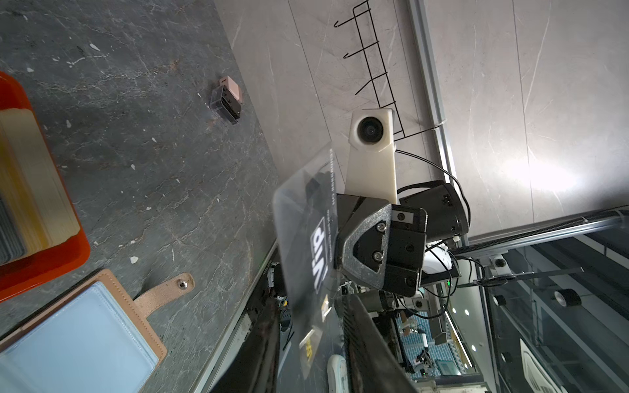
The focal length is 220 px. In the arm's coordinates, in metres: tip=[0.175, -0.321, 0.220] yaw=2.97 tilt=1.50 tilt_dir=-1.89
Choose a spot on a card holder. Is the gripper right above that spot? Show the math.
Card holder: at (85, 340)
Spot straight below the gripper: (312, 313)
Offset right in the picture ~ 0.017 m (measured parallel to the ground, though from here the point appears left of the landing spot)
Offset up in the picture ~ 0.029 m (measured parallel to the ground, though from here the point appears below the landing spot)
Picture right, in the arm's axes = (cos(yaw), sin(yaw)) = (cos(2.97), sin(2.97)) = (-0.985, 0.171)
Picture up, in the arm's axes = (-sin(yaw), cos(yaw)) = (-0.171, -0.985)
Move = offset right * picture right + offset up * picture up = 0.017 * (-0.985, 0.171) + 0.029 * (-0.171, -0.985) = (-0.022, -0.026) m
Target = tip + move = (0.175, -0.321) + (-0.022, -0.026) = (0.153, -0.347) m
Distance to move = sqrt((-0.022)**2 + (-0.026)**2) = 0.034 m
Lined up (within 0.02 m)? 0.034 >= 0.02, so no
